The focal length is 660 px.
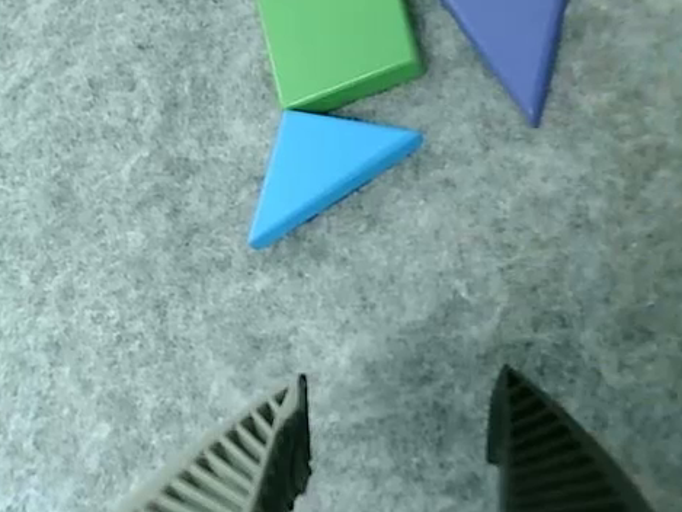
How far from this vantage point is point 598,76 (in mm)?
146

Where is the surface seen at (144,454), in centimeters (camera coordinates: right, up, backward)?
(-4.6, -4.7, -15.5)

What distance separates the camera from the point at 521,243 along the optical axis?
0.465ft

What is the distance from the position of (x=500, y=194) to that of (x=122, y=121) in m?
0.100

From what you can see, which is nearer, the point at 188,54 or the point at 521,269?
the point at 521,269

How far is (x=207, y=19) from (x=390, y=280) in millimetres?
86

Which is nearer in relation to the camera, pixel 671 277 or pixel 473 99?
pixel 671 277

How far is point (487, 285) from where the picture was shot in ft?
0.466

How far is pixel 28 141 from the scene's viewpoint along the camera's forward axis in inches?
7.26

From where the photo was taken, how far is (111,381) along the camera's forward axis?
0.162 metres

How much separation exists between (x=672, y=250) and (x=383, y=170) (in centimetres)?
6.5

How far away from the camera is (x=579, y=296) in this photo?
13.6 cm

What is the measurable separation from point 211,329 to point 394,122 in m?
0.065

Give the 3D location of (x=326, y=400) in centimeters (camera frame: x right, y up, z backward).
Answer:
(-0.3, -3.2, -14.6)

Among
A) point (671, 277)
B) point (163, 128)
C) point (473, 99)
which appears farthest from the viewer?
point (163, 128)

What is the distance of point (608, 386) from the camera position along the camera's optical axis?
0.428ft

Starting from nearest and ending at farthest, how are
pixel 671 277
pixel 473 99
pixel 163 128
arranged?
pixel 671 277
pixel 473 99
pixel 163 128

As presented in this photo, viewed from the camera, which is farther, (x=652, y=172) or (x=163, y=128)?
(x=163, y=128)

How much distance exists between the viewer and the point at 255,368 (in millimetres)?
152

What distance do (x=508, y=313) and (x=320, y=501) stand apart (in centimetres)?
5.8

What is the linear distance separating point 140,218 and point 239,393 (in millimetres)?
52

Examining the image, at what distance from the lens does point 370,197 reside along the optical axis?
15.4cm

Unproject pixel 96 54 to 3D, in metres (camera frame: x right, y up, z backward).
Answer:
(-0.066, 0.054, -0.184)
